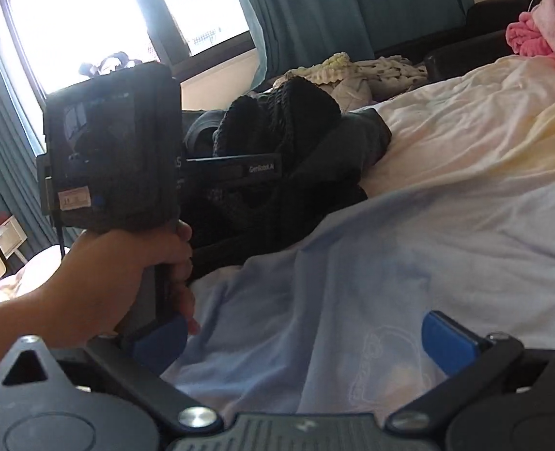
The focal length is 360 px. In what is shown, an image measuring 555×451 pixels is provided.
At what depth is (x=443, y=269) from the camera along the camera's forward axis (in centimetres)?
23.2

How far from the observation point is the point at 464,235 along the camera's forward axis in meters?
0.264

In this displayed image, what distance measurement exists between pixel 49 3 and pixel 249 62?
128.2cm

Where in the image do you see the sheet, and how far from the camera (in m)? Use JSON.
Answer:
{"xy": [361, 256], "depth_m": 0.286}

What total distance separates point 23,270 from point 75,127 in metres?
0.590

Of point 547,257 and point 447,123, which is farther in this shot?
point 447,123

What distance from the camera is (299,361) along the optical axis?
0.217 metres

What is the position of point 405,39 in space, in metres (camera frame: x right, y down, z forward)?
(0.615, -0.918, 1.532)

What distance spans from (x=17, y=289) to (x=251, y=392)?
581 mm

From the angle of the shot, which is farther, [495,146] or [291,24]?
[291,24]

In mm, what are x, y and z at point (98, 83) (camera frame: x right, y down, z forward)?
(-95, -74, 163)

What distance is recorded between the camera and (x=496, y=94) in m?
0.474

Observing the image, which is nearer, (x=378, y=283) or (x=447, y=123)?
(x=378, y=283)

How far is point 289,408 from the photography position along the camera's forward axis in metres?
0.190

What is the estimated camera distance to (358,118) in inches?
17.42

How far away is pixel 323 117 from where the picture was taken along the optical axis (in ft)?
1.368

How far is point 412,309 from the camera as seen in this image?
21.2 cm

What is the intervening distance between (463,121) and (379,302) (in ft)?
1.164
